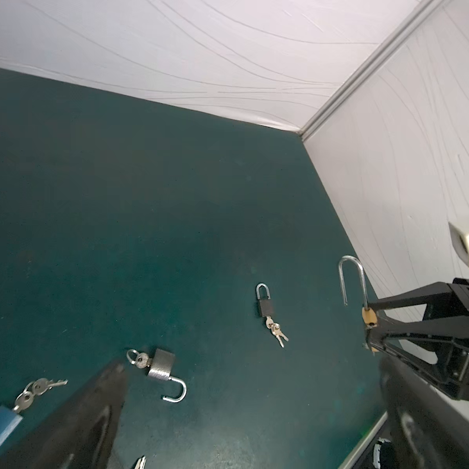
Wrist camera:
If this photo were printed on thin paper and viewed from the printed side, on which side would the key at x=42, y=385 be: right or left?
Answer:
left
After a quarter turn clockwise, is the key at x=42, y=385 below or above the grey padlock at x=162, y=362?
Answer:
above
